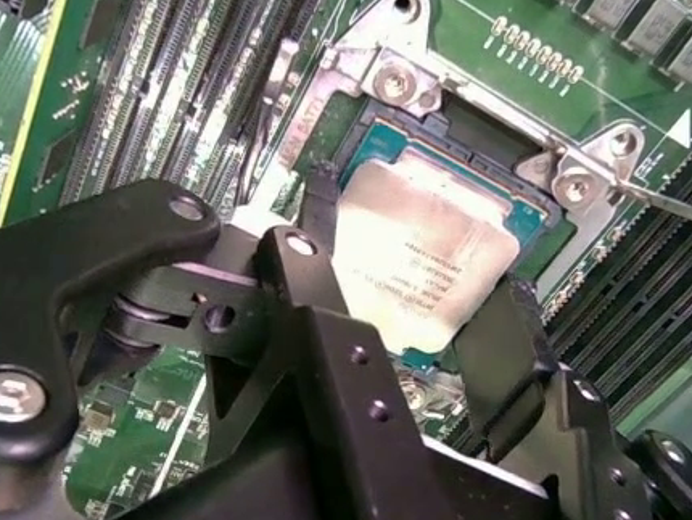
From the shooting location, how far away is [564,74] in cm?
13.5

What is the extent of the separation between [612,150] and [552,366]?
0.05 meters

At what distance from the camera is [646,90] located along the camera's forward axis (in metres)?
0.14

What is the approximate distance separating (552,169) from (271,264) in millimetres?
73

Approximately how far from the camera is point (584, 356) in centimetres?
16.9

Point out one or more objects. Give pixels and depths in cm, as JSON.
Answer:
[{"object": "socket", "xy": [580, 177], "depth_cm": 13.9}, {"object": "cpu", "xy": [425, 263], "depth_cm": 14.9}]

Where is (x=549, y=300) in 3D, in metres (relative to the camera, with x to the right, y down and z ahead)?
(0.052, 0.010, 0.161)

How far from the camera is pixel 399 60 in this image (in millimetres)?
131

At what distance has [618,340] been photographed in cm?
16.6

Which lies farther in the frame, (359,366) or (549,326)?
(549,326)

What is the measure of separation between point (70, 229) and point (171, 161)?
59 millimetres

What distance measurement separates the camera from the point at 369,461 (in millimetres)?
68

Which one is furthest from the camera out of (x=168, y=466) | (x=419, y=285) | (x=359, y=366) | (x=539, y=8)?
(x=168, y=466)

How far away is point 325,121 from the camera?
5.52 inches

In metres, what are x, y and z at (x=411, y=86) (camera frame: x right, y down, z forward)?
(0.013, -0.035, 0.132)

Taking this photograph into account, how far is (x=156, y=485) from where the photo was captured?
0.659 ft

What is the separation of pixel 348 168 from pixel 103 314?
66 mm

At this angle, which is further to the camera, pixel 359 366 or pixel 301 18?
pixel 301 18
